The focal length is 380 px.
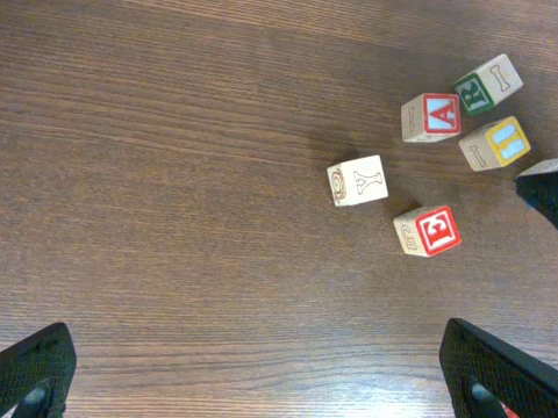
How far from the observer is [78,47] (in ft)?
0.853

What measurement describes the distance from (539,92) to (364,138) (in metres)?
0.170

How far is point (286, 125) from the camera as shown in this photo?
11.36 inches

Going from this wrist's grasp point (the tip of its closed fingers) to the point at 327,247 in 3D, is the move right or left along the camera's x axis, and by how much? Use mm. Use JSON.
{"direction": "right", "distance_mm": 42}

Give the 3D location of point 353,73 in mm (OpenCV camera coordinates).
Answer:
(59, -107, 302)

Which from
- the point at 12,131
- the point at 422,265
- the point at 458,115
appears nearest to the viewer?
the point at 12,131

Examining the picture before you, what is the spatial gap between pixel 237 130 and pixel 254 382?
187 mm

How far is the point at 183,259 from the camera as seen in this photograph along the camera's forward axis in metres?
0.269

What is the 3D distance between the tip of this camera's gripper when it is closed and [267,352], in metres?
0.198

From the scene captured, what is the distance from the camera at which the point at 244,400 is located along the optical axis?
0.899ft

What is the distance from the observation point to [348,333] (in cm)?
29.2

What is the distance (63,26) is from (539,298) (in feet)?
1.421

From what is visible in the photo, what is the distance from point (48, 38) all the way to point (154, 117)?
0.298 ft

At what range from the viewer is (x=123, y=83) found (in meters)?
0.265

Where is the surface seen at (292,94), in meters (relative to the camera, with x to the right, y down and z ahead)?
(0.010, -0.088, 0.291)

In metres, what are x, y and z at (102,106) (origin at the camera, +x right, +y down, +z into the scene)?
(-0.125, -0.073, 0.262)

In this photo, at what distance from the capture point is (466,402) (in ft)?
0.280

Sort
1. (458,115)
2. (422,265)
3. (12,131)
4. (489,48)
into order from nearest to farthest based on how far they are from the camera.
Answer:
(12,131) → (458,115) → (422,265) → (489,48)

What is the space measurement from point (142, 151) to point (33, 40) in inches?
4.24

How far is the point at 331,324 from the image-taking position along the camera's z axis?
0.290 meters

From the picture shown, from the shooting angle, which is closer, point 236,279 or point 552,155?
point 236,279

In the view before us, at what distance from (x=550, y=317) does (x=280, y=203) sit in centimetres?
25.3

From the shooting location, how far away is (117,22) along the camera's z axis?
0.873 ft

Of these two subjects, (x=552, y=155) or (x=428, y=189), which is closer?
(x=428, y=189)

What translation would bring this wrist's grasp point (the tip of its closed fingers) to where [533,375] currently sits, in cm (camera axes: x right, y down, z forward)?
(5.1, -0.4, -2.7)

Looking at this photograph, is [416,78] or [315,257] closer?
[315,257]

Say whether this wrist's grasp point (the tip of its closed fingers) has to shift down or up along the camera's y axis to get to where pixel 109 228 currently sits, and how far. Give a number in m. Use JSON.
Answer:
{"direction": "up", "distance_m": 0.020}
